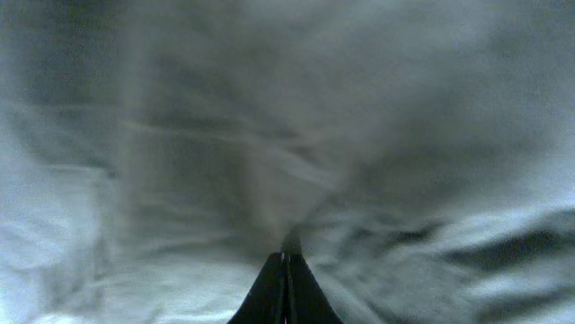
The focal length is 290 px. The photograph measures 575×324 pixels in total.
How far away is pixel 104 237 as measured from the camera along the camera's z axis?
6.11 inches

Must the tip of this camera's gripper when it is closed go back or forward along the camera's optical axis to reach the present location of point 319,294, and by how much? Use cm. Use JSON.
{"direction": "back", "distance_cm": 2.9}

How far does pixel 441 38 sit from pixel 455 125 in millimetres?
28

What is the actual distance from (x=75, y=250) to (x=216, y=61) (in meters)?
0.138

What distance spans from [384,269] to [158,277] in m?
0.114

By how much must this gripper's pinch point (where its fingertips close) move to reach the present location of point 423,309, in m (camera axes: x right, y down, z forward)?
(0.058, 0.026, 0.025)

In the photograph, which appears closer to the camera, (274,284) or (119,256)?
(274,284)

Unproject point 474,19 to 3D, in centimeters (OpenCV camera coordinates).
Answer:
(5.1, -3.8, 7.8)

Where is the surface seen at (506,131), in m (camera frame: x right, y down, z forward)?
(0.068, -0.009, 0.089)

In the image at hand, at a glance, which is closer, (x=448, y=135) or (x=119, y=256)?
(x=448, y=135)

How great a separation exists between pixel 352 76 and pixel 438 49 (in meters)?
0.026

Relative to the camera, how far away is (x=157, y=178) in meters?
0.136

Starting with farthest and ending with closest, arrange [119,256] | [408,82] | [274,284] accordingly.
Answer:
[119,256], [408,82], [274,284]

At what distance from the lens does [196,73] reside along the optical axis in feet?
0.373

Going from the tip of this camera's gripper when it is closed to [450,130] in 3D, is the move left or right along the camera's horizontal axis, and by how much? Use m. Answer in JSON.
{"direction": "right", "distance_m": 0.055}

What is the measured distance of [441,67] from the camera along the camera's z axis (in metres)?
0.086

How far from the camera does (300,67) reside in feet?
0.328

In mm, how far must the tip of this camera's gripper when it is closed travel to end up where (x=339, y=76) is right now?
66

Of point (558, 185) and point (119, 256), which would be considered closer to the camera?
point (558, 185)

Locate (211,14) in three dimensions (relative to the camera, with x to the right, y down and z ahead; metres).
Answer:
(-0.026, -0.051, 0.101)

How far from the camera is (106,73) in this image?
0.123 metres

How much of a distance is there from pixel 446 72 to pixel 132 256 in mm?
165

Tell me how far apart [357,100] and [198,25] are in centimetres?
6.3

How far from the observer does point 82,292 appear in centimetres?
16.9

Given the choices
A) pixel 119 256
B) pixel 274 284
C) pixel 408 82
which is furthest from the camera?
pixel 119 256

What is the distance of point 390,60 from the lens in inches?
3.54

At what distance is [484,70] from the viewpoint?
8.3 centimetres
